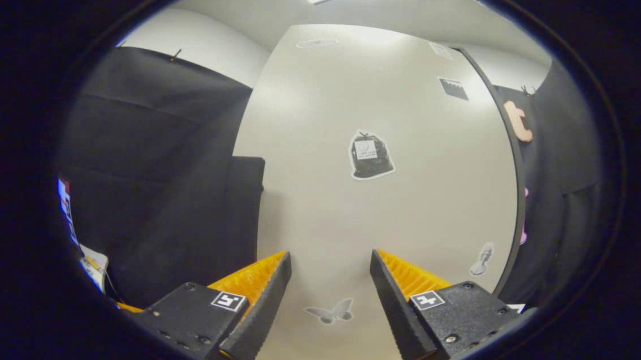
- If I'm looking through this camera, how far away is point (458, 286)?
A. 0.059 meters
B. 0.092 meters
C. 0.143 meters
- A
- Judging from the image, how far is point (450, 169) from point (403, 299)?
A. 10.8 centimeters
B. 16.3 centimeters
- B
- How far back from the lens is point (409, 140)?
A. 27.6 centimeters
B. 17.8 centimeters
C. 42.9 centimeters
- B
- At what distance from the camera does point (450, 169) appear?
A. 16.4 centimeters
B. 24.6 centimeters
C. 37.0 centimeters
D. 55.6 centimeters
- A
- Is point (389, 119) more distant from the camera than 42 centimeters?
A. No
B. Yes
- A
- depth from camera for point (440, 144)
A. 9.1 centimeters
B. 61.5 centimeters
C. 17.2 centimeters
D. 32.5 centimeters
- C
